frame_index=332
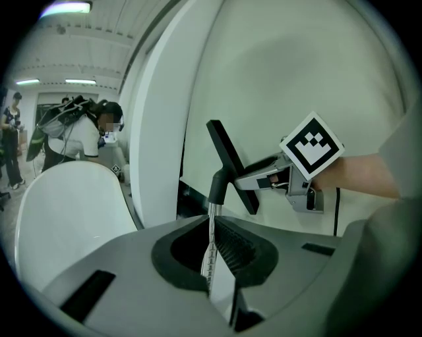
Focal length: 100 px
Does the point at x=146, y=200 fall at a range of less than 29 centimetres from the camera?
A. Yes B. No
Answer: B. No
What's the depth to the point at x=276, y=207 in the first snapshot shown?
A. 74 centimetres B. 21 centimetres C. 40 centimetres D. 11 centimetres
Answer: B. 21 centimetres
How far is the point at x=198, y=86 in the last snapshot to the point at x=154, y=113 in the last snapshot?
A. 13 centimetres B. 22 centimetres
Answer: B. 22 centimetres
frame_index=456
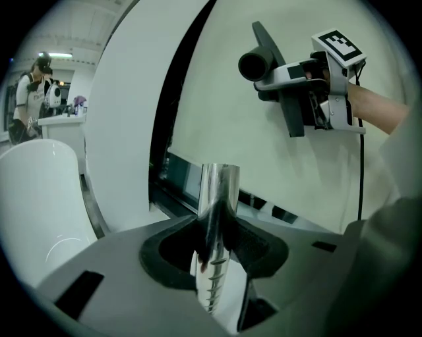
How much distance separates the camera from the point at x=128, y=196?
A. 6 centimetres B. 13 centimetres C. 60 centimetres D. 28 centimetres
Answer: D. 28 centimetres
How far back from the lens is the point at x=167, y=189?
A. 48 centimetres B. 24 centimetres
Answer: A. 48 centimetres
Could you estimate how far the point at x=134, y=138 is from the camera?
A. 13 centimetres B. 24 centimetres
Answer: B. 24 centimetres
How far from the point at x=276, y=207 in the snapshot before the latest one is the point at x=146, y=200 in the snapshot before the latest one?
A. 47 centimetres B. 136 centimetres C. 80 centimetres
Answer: A. 47 centimetres
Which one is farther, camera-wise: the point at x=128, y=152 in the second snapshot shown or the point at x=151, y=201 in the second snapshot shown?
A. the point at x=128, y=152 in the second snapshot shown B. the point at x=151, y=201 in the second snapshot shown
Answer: B. the point at x=151, y=201 in the second snapshot shown
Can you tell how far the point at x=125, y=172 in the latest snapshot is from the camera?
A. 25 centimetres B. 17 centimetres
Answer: A. 25 centimetres
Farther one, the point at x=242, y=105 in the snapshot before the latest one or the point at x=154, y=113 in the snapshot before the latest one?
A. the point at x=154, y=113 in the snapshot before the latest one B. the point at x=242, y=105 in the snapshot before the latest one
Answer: A. the point at x=154, y=113 in the snapshot before the latest one
